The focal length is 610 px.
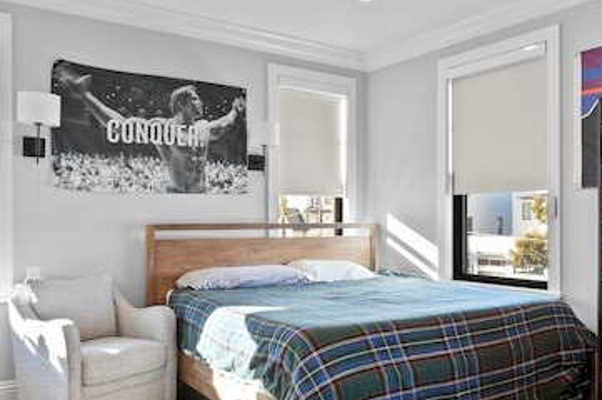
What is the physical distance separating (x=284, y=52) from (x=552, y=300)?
9.57ft

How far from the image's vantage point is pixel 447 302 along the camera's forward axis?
341 cm

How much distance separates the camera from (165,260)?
442cm

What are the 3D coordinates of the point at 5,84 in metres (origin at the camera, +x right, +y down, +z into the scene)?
(-1.84, -0.73, 4.01)

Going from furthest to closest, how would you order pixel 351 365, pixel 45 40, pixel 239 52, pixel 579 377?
pixel 239 52
pixel 45 40
pixel 579 377
pixel 351 365

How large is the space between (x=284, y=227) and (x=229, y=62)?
4.48 feet

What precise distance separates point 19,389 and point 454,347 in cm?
250

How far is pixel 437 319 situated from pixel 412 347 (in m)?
0.24

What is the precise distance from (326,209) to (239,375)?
264 cm

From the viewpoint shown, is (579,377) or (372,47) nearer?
(579,377)

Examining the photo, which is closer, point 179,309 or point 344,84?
point 179,309

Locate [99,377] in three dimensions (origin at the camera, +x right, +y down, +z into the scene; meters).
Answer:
(-1.07, 0.95, 3.36)

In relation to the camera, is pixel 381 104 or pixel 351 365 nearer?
pixel 351 365

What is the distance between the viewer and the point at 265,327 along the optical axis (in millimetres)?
2897

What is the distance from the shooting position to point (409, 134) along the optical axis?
16.9 ft

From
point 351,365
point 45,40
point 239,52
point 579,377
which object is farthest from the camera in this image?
point 239,52

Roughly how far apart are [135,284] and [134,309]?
0.44 metres

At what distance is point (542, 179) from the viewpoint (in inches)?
157

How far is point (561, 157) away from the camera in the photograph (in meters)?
3.83

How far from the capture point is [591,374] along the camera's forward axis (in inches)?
137

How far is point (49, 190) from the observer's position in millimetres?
4141

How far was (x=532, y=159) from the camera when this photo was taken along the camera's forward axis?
4.07 m

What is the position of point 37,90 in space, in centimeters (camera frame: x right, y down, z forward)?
(-170, -71, 414)
